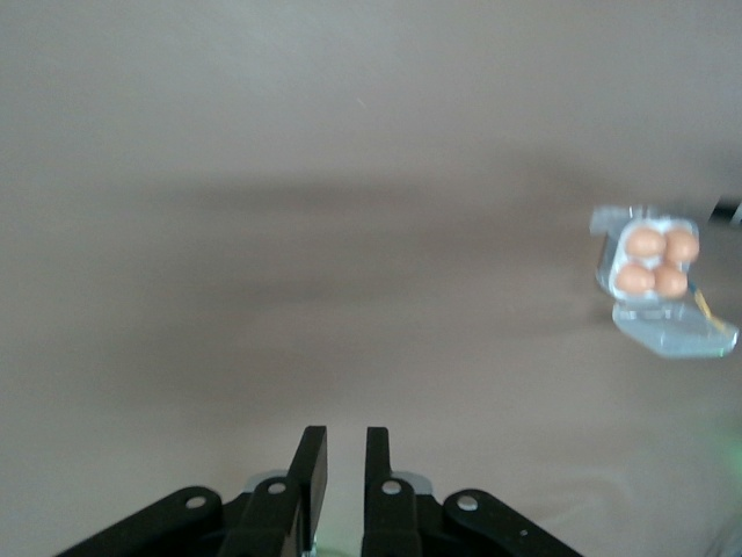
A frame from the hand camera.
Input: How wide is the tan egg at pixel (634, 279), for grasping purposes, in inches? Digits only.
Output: 1.8
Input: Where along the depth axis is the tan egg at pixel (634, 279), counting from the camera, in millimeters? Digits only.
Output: 541
